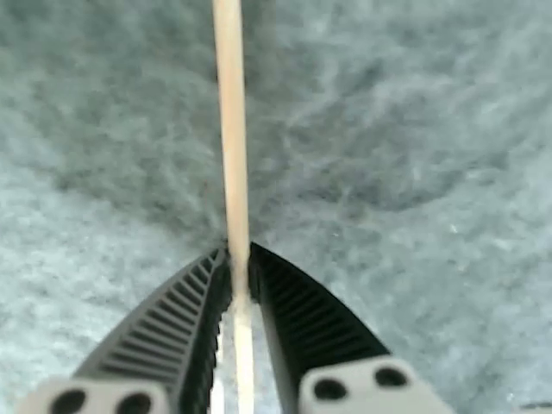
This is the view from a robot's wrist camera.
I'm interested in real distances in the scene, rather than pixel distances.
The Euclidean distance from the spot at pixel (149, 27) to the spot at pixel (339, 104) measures 0.056 metres.
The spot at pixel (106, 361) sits 0.083 metres from the camera.
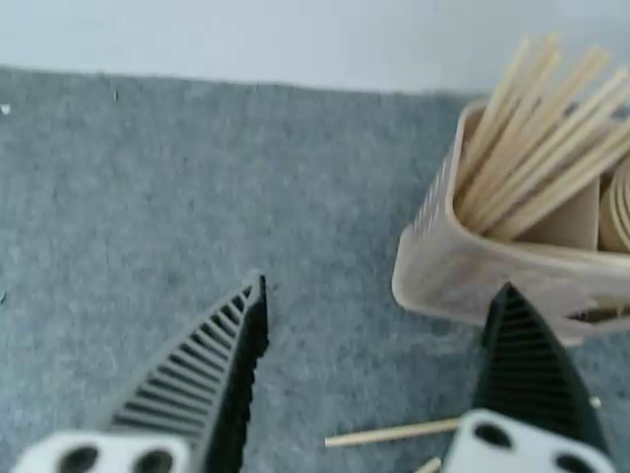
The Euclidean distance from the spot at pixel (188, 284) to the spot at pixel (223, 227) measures 0.053 metres.
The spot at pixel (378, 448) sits 0.315 metres from the camera.
